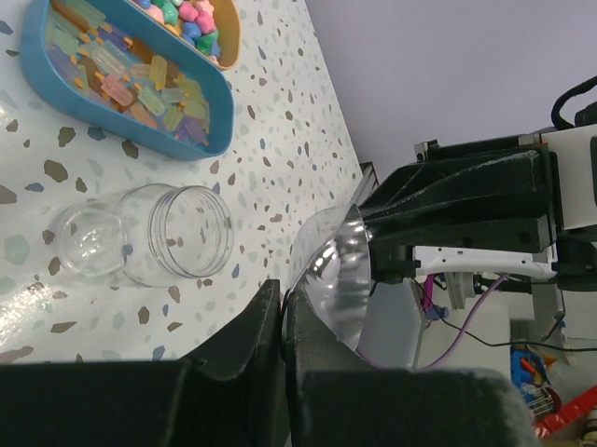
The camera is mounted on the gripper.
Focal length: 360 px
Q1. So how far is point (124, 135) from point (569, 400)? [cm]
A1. 273.3 centimetres

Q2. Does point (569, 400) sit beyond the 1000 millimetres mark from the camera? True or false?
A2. true

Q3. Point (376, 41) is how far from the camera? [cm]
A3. 70.4 centimetres

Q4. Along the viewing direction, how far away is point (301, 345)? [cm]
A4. 8.1 centimetres

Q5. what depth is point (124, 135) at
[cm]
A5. 32.4 centimetres

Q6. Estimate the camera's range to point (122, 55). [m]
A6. 0.328 metres

